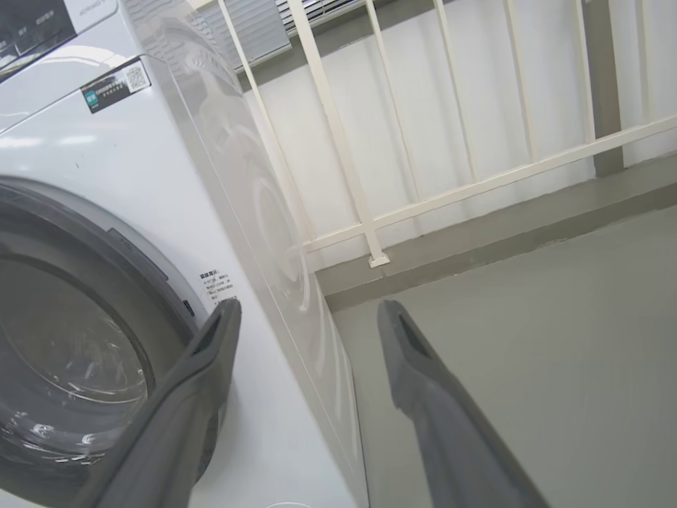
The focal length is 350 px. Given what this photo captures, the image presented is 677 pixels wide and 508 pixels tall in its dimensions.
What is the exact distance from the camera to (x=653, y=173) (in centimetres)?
112.4

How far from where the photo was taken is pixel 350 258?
4.174 feet

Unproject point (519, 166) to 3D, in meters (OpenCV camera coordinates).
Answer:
(0.564, -0.276, 1.156)

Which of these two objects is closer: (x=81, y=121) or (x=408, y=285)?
(x=81, y=121)

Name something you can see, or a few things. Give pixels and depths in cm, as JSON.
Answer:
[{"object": "low grey kerb", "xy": [481, 239], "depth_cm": 111.5}, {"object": "white railing", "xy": [340, 141], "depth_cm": 103.8}]

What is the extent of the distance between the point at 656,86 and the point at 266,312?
51.38 inches

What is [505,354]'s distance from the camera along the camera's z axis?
769 mm

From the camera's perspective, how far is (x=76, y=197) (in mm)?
307

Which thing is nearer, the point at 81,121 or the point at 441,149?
the point at 81,121

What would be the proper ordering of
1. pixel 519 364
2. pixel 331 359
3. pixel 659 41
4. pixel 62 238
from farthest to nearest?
pixel 659 41 > pixel 519 364 > pixel 331 359 > pixel 62 238

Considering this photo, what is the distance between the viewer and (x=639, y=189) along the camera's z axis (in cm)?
106.6

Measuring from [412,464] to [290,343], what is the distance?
0.362 metres

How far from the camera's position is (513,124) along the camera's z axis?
1111 millimetres

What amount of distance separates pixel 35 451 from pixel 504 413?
73.8 centimetres

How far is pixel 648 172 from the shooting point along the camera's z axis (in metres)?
1.136

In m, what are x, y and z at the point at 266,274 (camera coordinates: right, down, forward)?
(-0.086, 0.025, 0.404)

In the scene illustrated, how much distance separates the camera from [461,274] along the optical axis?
43.54 inches

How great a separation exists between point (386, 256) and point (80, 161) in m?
0.974
